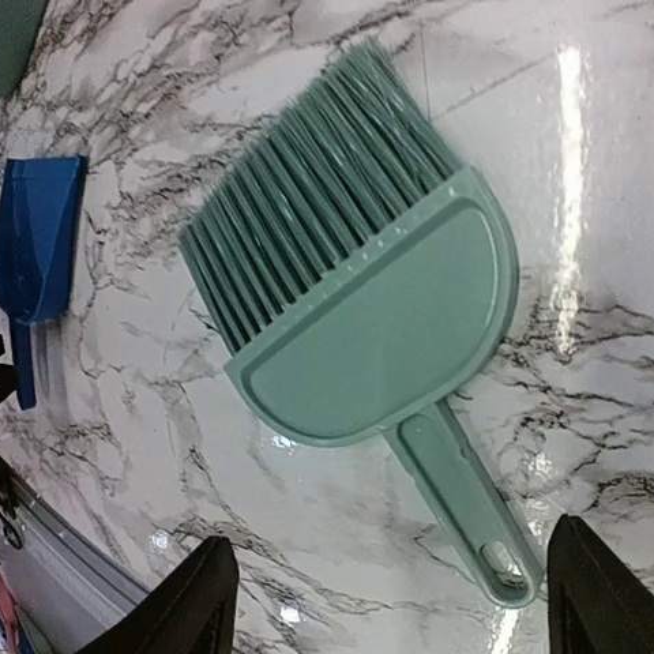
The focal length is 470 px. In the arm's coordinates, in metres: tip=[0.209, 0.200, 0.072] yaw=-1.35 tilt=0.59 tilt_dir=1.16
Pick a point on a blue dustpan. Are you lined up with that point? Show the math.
Blue dustpan: pixel (42, 190)
Where the gripper would land: (460, 464)
Offset right in the picture: about -0.290 m
Offset up in the picture: about 0.127 m
Picture right, in the arm's axes = (cos(yaw), sin(yaw)) = (cos(-1.35), sin(-1.35)) = (0.219, -0.976)
Picture up, in the arm's axes = (-sin(yaw), cos(yaw)) = (0.976, 0.219)
Move = offset right * picture right + offset up * picture up = -0.290 * (0.219, -0.976) + 0.127 * (0.976, 0.219) = (0.060, 0.311) m
New position = tip + move = (0.209, 0.200) + (0.060, 0.311) = (0.269, 0.511) m
Distance to move = sqrt(0.060^2 + 0.311^2) = 0.317 m
Lined up (within 0.02 m)? 0.317 >= 0.02, so no
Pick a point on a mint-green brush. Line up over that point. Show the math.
Mint-green brush: pixel (350, 255)
Where the gripper would land: (460, 464)
Offset right in the picture: about -0.039 m
Offset up in the picture: about 0.066 m
Picture right, in the arm's axes = (cos(yaw), sin(yaw)) = (cos(-1.35), sin(-1.35)) = (0.219, -0.976)
Picture up, in the arm's axes = (-sin(yaw), cos(yaw)) = (0.976, 0.219)
Move = offset right * picture right + offset up * picture up = -0.039 * (0.219, -0.976) + 0.066 * (0.976, 0.219) = (0.056, 0.053) m
New position = tip + move = (0.209, 0.200) + (0.056, 0.053) = (0.265, 0.253) m
Distance to move = sqrt(0.056^2 + 0.053^2) = 0.077 m
Lined up before the move (within 0.02 m)? 0.077 >= 0.02, so no
